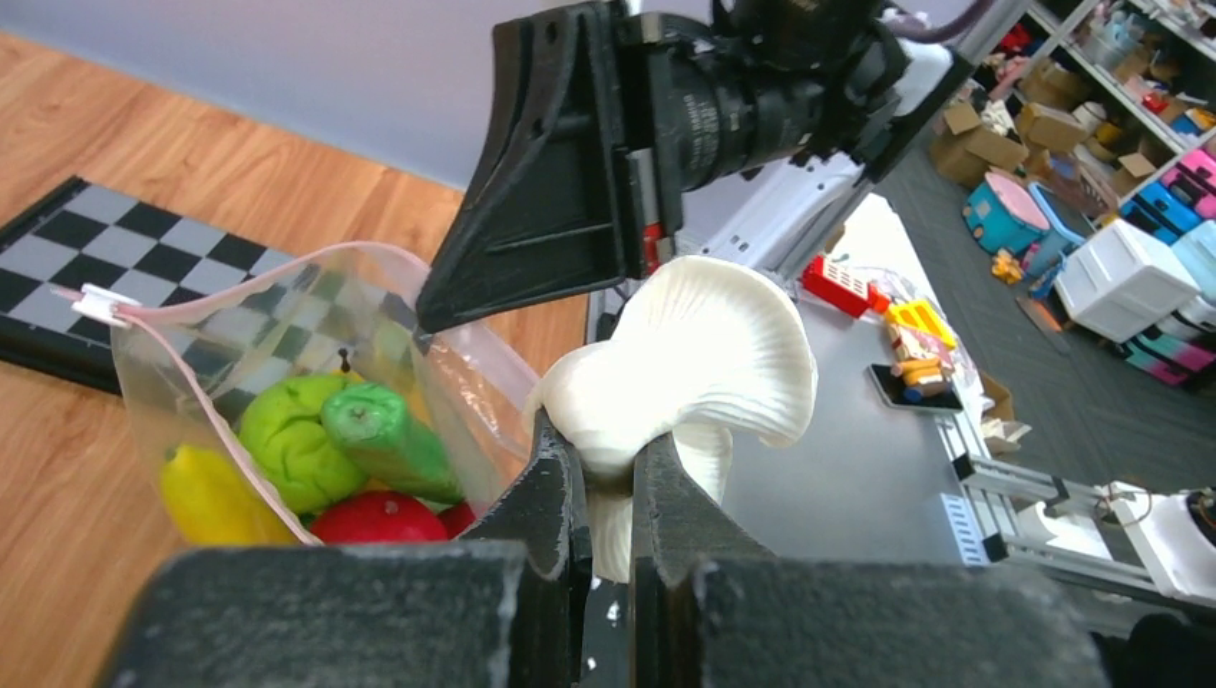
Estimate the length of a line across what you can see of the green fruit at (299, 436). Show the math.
True span ~ 6.2 cm
Endpoints: (291, 379), (311, 511)
Span in pixels = sqrt((311 - 291)**2 + (511 - 379)**2) = 134 px
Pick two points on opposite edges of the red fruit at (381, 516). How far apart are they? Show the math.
True span ~ 5.6 cm
Endpoints: (317, 518), (433, 515)
Span in pixels = sqrt((433 - 317)**2 + (518 - 515)**2) = 116 px
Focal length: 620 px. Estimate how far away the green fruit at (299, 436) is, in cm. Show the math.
Depth = focal length * true span / span in pixels = 620 * 6.2 / 134 = 28.7 cm
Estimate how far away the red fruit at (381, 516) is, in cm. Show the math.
Depth = focal length * true span / span in pixels = 620 * 5.6 / 116 = 29.9 cm
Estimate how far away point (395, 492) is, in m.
0.300
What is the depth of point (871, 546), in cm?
65.4
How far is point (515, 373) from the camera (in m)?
0.251
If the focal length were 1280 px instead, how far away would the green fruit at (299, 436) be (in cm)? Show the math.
Depth = focal length * true span / span in pixels = 1280 * 6.2 / 134 = 59.2 cm
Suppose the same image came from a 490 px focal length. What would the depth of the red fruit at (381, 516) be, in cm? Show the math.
Depth = focal length * true span / span in pixels = 490 * 5.6 / 116 = 23.7 cm
